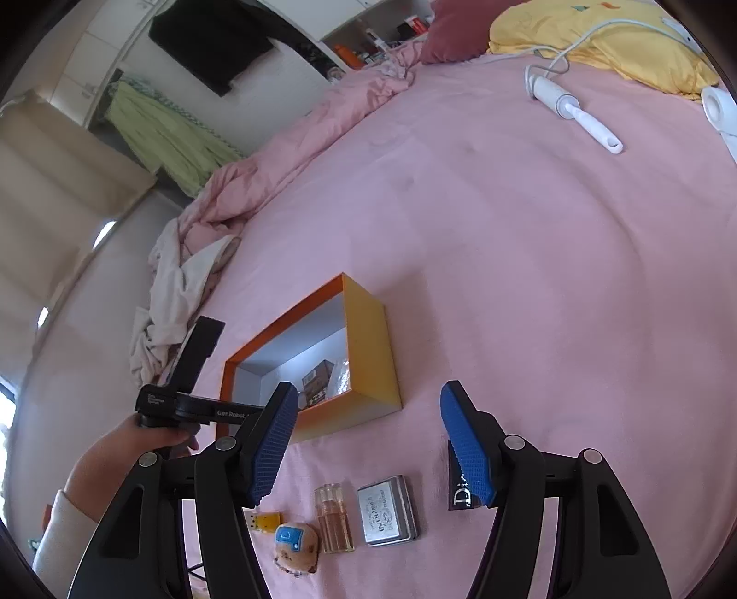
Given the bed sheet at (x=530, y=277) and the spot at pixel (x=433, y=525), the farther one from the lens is the bed sheet at (x=530, y=277).
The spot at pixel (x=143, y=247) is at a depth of 44.0 inches.
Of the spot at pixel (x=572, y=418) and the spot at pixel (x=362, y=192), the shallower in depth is the spot at pixel (x=572, y=418).
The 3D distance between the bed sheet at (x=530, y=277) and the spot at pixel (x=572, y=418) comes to 4.6 inches.
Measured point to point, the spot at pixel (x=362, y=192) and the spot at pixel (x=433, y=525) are 19.3 inches apart.
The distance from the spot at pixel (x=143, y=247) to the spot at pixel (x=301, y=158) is 39.4 inches.
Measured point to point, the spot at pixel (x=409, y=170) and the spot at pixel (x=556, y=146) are 9.2 inches apart.
